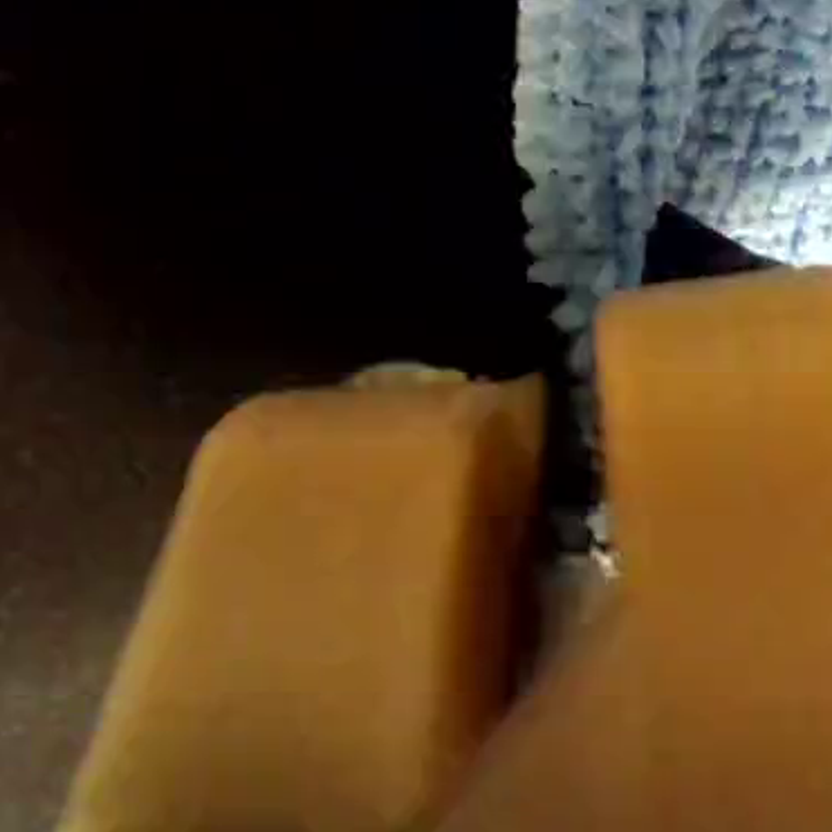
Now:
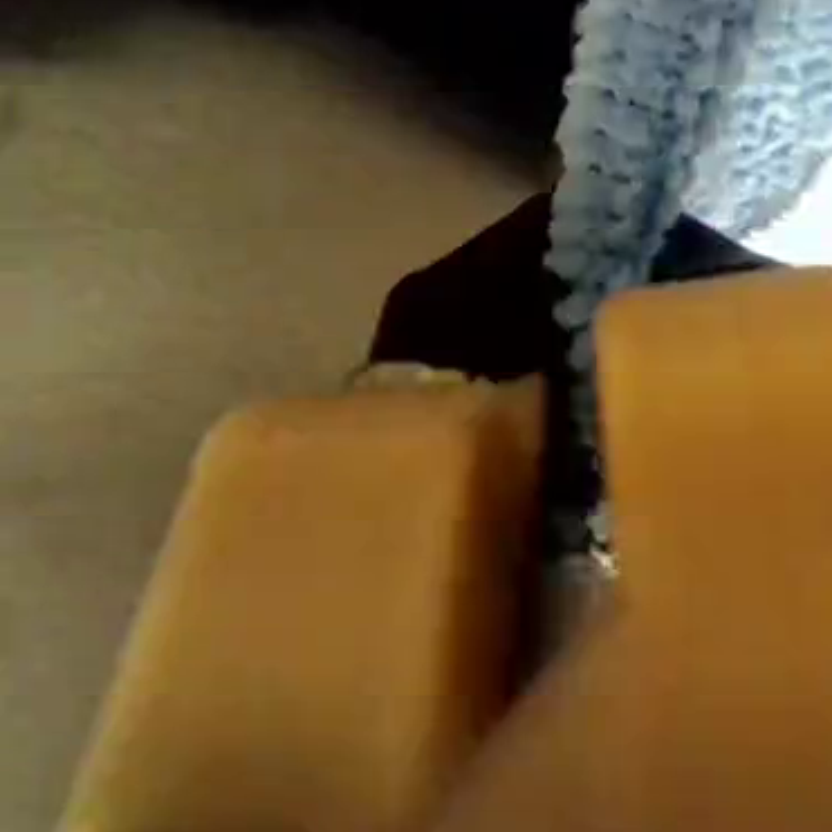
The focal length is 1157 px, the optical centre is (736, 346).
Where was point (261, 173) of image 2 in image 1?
out of view
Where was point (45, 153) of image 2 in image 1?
out of view
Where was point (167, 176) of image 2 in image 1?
out of view
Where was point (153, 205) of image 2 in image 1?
out of view
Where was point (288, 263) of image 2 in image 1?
out of view
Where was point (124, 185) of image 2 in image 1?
out of view
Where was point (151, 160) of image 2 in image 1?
out of view
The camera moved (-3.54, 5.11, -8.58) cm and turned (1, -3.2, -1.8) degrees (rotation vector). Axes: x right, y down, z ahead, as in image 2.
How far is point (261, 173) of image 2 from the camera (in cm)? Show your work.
Same point in image 1: out of view, so can't triangulate
Estimated depth ≈ 17.9 cm
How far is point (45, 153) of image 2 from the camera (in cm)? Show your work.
Same point in image 1: out of view, so can't triangulate
Estimated depth ≈ 16.3 cm
